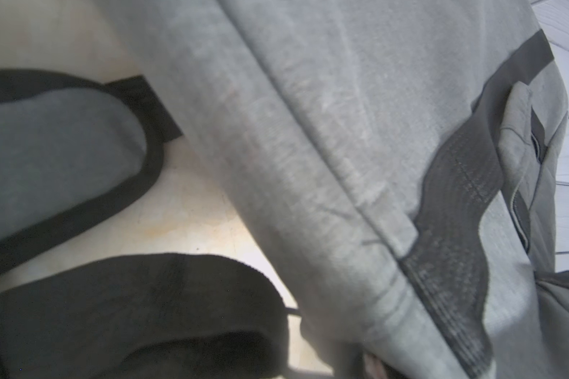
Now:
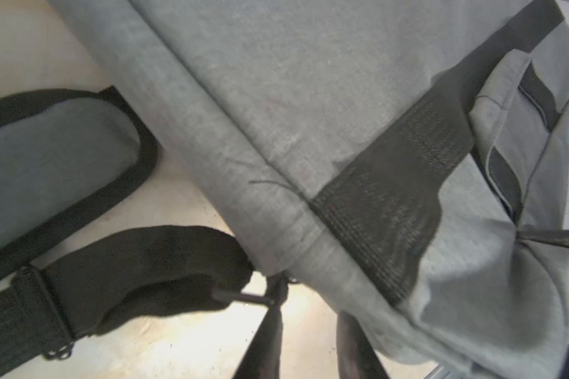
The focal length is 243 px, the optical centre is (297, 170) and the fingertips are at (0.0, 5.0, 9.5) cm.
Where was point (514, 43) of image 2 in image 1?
[518, 76]
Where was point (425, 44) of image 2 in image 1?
[461, 70]
